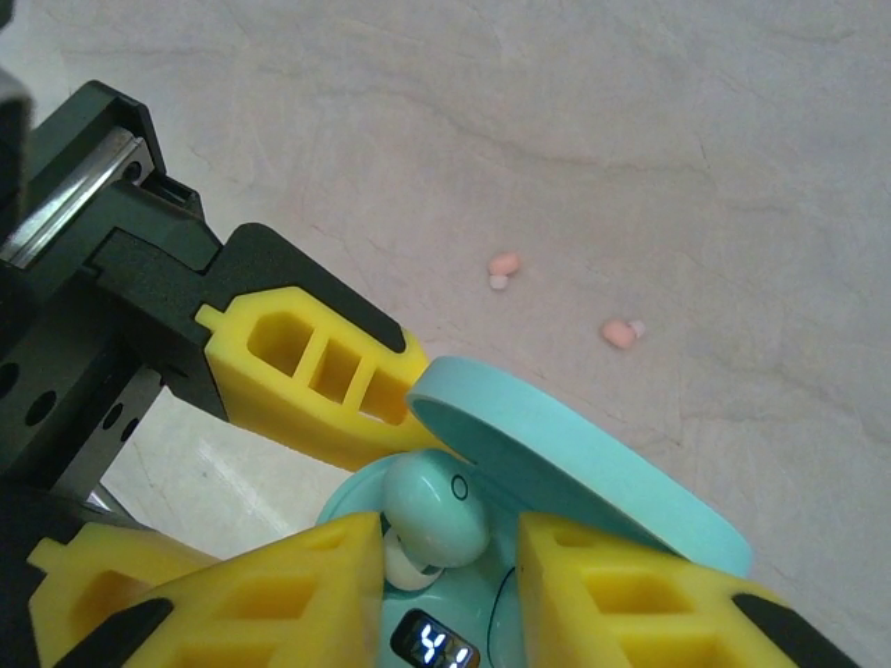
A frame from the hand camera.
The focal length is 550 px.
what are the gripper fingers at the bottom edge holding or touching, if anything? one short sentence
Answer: They look to be gripping a teal earbud case.
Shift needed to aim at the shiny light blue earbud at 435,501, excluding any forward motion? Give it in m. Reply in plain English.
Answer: Approximately 0.002 m to the left and 0.009 m up.
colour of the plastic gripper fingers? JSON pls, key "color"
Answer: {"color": "yellow"}
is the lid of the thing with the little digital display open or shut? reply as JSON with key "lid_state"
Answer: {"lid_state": "open"}
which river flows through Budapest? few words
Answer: The Danube
